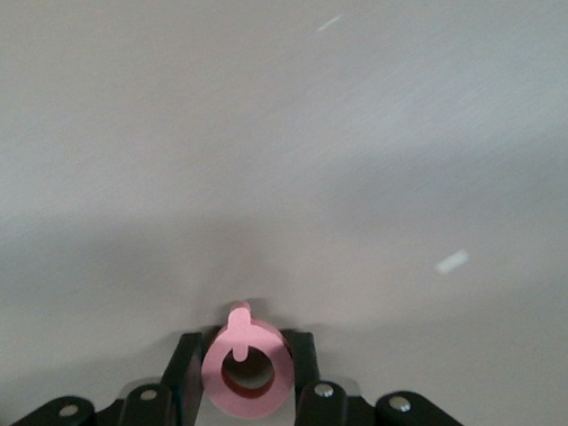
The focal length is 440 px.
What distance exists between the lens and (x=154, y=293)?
0.536ft

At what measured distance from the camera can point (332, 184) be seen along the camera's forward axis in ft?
0.541

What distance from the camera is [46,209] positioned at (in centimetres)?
16.0

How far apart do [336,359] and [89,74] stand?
14.2cm

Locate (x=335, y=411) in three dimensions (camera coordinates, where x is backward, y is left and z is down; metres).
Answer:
(-0.109, -0.013, 0.049)

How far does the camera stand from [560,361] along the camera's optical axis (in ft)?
0.567

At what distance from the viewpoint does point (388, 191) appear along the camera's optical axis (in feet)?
0.545

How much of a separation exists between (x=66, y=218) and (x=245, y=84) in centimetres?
8.3

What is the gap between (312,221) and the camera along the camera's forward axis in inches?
6.50

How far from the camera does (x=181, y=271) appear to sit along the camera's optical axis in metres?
0.164

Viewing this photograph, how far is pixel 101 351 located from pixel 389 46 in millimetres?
159

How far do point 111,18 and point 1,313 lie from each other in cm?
11.8

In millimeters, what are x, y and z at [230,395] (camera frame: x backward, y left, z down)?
(-149, 18, 62)

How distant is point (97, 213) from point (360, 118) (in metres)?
0.105

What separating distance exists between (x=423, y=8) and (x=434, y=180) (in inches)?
2.60

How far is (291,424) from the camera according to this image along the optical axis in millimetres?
168

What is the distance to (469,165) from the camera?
167 millimetres

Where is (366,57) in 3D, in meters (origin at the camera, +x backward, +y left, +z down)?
(-0.163, -0.031, -0.059)
